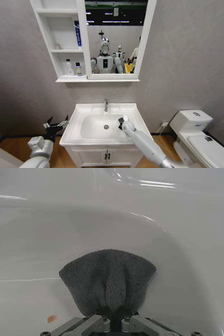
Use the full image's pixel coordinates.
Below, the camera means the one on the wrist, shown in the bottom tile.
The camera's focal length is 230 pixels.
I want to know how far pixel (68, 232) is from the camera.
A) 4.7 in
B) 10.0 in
B) 10.0 in
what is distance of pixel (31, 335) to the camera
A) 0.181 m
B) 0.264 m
B) 0.264 m
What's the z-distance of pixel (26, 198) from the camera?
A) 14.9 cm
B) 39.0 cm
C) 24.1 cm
C) 24.1 cm
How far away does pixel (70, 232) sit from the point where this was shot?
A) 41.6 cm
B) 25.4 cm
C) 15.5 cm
B) 25.4 cm
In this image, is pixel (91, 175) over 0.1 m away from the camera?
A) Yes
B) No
A) Yes
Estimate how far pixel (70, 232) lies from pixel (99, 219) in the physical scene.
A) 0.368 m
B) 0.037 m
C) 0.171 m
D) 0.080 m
B) 0.037 m
